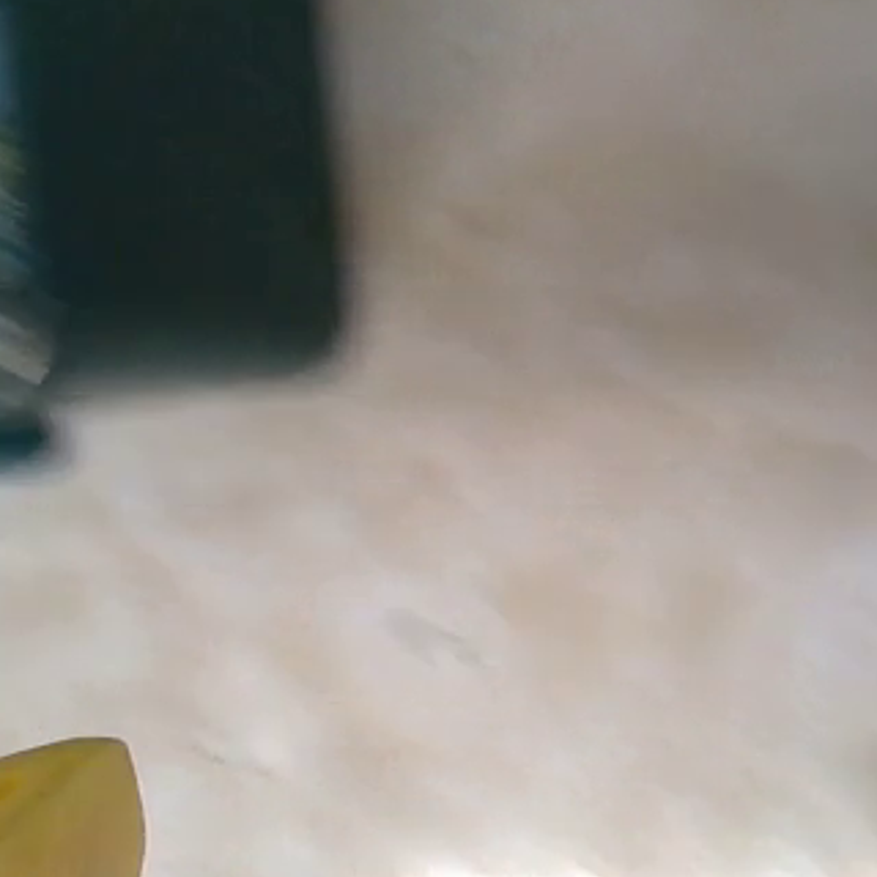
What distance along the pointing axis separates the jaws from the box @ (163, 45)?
8.3 cm

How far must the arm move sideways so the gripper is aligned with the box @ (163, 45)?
left: 5.0 cm

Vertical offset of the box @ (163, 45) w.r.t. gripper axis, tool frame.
up: 5.0 cm

